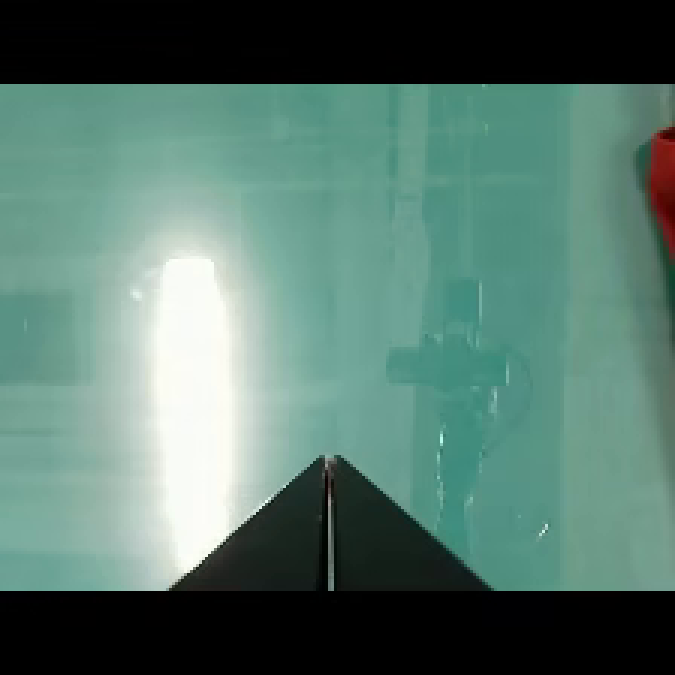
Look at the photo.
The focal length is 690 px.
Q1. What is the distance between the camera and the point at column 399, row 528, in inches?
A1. 5.1 in.

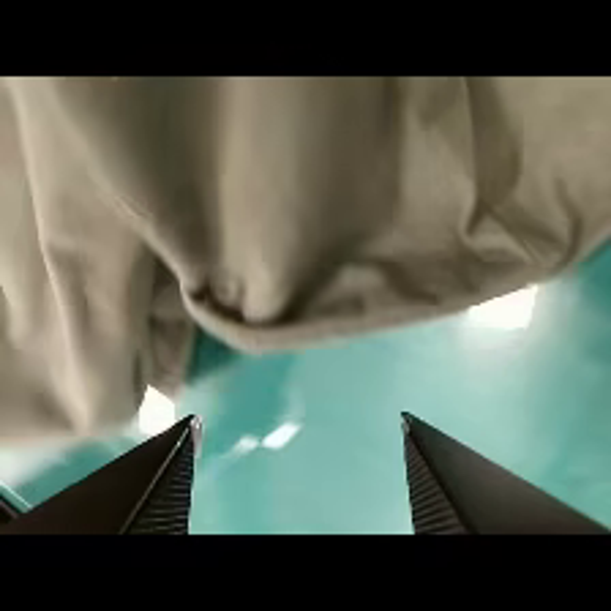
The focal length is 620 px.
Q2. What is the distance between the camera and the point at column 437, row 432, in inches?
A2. 6.2 in.

